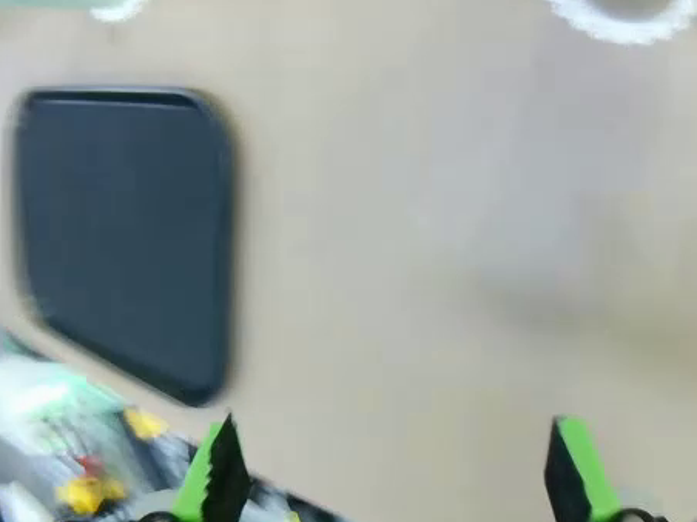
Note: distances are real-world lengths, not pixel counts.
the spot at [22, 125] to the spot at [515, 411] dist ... 0.563 meters
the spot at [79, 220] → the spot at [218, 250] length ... 0.192 meters
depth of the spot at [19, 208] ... 0.565 meters
